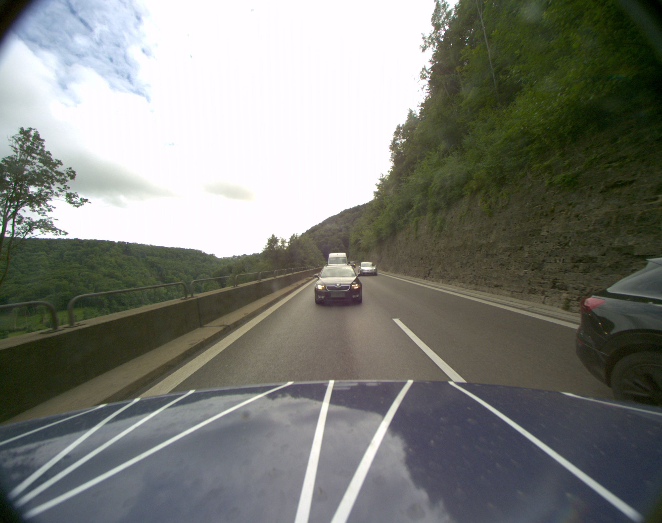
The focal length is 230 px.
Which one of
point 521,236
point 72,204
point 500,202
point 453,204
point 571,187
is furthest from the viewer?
point 72,204

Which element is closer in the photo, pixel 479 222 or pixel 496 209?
pixel 496 209

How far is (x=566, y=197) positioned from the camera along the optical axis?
266 inches

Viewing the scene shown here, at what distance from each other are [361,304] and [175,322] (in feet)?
19.5

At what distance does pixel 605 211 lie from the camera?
18.6ft

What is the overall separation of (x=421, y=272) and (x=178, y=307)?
15.6 metres

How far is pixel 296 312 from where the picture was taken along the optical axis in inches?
313

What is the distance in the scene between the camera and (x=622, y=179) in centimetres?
548

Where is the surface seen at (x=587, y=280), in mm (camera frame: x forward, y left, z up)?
(3561, -3913, -249)

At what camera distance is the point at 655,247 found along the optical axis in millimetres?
4640

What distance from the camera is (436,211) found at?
53.9 feet

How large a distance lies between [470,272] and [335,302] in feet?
21.5

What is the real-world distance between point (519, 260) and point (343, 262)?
17.7m

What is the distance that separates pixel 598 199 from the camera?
5875 millimetres

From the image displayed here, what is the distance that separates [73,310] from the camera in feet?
10.2

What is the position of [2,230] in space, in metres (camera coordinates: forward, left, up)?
(16.53, 23.43, 2.39)

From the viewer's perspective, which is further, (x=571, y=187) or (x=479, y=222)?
(x=479, y=222)

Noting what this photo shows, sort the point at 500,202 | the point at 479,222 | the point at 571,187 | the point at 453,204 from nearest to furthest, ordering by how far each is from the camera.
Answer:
the point at 571,187, the point at 500,202, the point at 479,222, the point at 453,204

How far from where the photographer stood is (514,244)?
8.43 metres

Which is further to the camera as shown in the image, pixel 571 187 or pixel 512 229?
pixel 512 229

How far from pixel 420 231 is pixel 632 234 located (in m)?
14.6

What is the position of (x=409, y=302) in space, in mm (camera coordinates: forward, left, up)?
(8942, -2975, -1466)

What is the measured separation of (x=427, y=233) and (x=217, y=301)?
50.9ft
